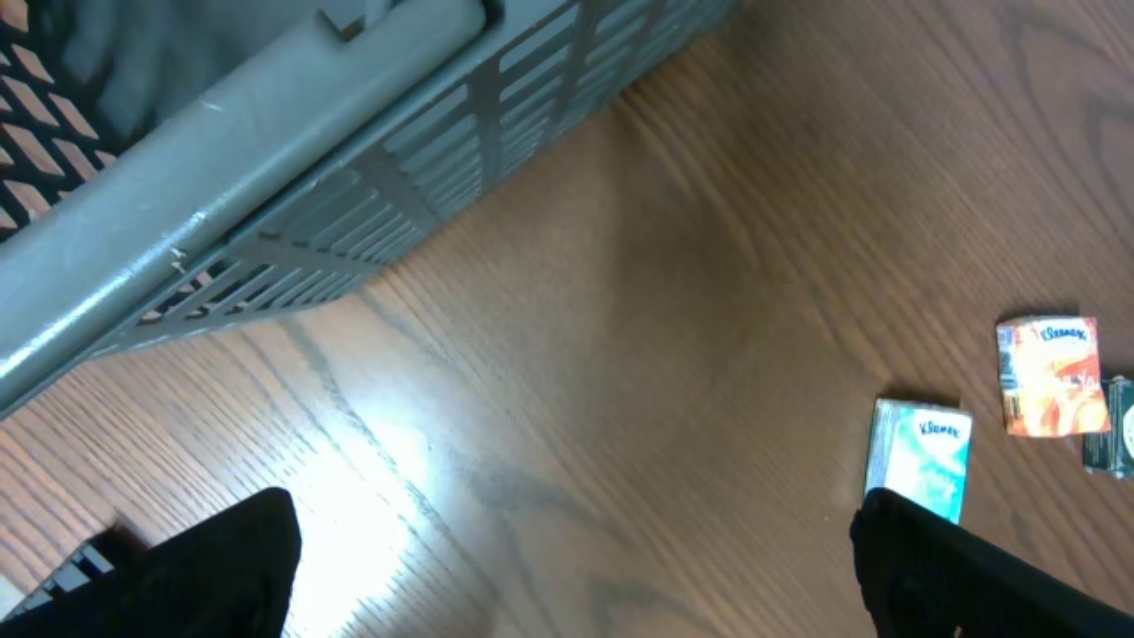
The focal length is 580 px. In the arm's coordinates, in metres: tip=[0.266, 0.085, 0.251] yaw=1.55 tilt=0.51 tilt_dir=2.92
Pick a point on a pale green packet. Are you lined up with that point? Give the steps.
Pale green packet: at (918, 433)
Going straight down, the gripper lands at: (521, 393)
Gap right in the picture: about 0.238 m
Gap up in the picture: about -0.022 m
Picture right, in the arm's axes = (cos(yaw), sin(yaw)) = (cos(1.55), sin(1.55)) = (0.021, 1.000)
Picture up, in the arm's axes = (-sin(yaw), cos(yaw)) = (-1.000, 0.021)
Move = gap right * picture right + gap up * picture up = 0.238 * (0.021, 1.000) + (-0.022) * (-1.000, 0.021) = (0.027, 0.238) m
New position = tip + move = (0.266, 0.085) + (0.027, 0.238) = (0.293, 0.323) m
Distance to move = sqrt(0.027^2 + 0.238^2) = 0.240 m
Lined up (within 0.02 m)? 0.240 >= 0.02, so no
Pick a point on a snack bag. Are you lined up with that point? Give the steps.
Snack bag: at (1049, 344)
Going straight down, the gripper lands at: (521, 393)
Gap right in the picture: about 0.326 m
Gap up in the picture: about 0.032 m
Picture right, in the arm's axes = (cos(yaw), sin(yaw)) = (cos(1.55), sin(1.55)) = (0.021, 1.000)
Picture up, in the arm's axes = (-sin(yaw), cos(yaw)) = (-1.000, 0.021)
Move = gap right * picture right + gap up * picture up = 0.326 * (0.021, 1.000) + 0.032 * (-1.000, 0.021) = (-0.025, 0.327) m
New position = tip + move = (0.266, 0.085) + (-0.025, 0.327) = (0.241, 0.412) m
Distance to move = sqrt((-0.025)^2 + 0.327^2) = 0.328 m
Lined up (within 0.02 m)? 0.328 >= 0.02, so no
